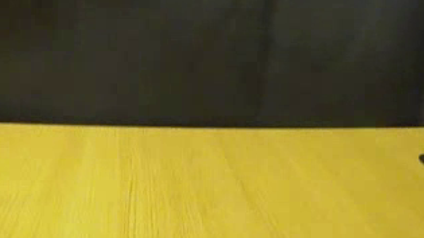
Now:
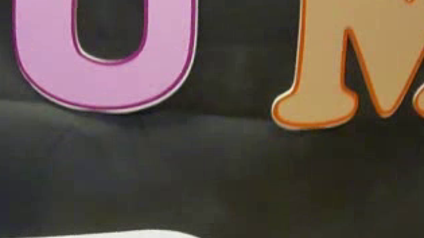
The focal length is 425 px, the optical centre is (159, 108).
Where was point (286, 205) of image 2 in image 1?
[8, 4]
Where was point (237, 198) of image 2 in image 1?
out of view
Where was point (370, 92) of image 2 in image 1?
out of view
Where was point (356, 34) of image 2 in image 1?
out of view
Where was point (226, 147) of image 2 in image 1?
out of view
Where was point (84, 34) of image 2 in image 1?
out of view
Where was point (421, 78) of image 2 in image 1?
out of view
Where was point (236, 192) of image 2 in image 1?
out of view
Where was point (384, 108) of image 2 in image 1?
out of view
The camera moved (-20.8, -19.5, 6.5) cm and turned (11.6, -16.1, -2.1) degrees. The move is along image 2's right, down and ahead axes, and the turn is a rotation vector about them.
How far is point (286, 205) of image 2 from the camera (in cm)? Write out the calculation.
Same point in image 1: (8, 4)
Lens distortion: too large to triangulate
Depth: about 53.3 cm
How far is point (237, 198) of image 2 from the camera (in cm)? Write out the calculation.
Same point in image 1: out of view, so can't triangulate
Depth: about 54.3 cm
